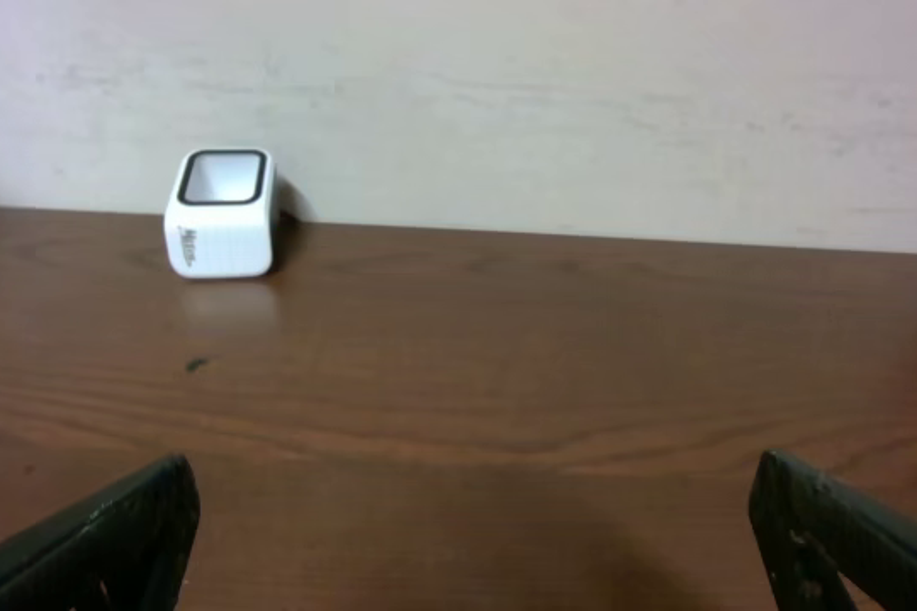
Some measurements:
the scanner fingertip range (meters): 0.433
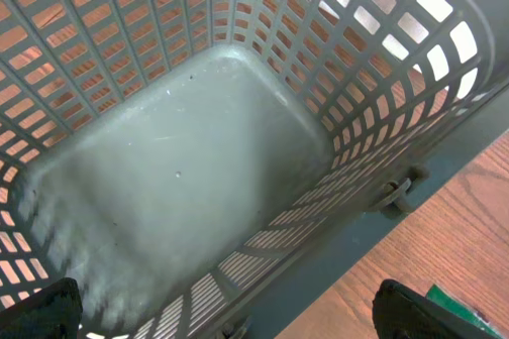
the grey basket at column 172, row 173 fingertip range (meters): 0.315
